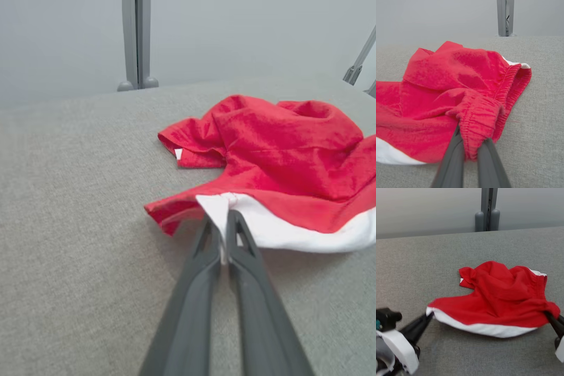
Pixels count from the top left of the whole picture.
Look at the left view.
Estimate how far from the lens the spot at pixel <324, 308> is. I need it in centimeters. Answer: Roughly 20.1 centimeters.
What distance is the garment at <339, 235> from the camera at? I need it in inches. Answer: Approximately 6.5 inches.
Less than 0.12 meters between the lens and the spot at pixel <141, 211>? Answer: No
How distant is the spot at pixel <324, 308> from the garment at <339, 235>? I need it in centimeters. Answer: approx 8.0 centimeters
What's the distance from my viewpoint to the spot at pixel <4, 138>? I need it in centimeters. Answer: I'd say 29.9 centimeters.
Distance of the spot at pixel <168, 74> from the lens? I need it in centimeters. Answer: Depth: 73.6 centimeters.
